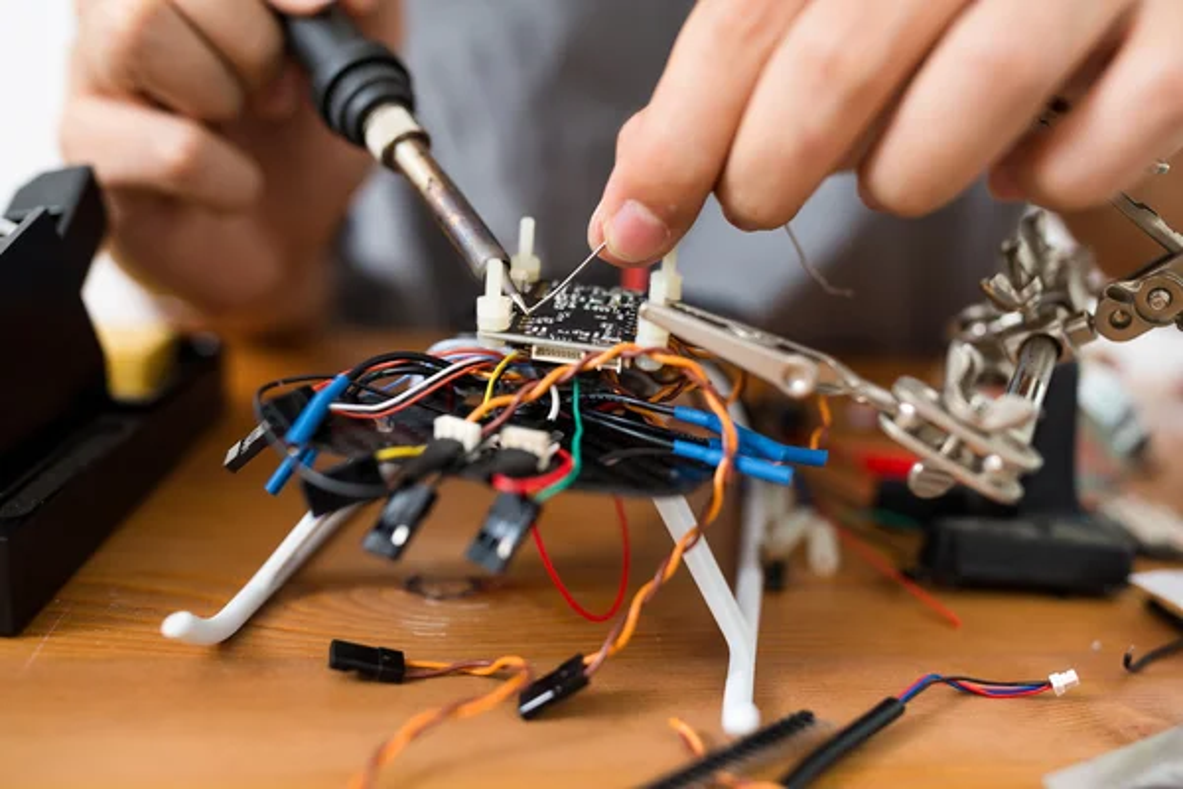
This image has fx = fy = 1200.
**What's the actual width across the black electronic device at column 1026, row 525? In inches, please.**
approximately 2.4 inches

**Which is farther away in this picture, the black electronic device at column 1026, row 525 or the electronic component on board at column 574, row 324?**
the black electronic device

